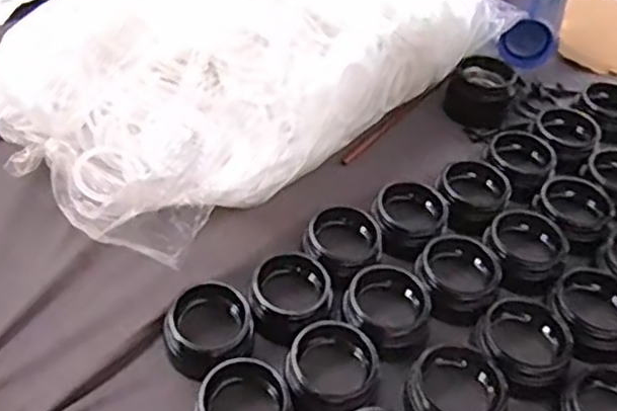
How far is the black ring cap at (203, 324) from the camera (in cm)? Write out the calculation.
Endpoints: (199, 283), (199, 380)
Real size ≈ 7.2 cm
Size in the image = 380 − 283 = 97 px
Focal length ≈ 660 px
Distance from the camera = focal length × real size ÷ size in the image = 660 × 7.2 ÷ 97 = 49.0 cm
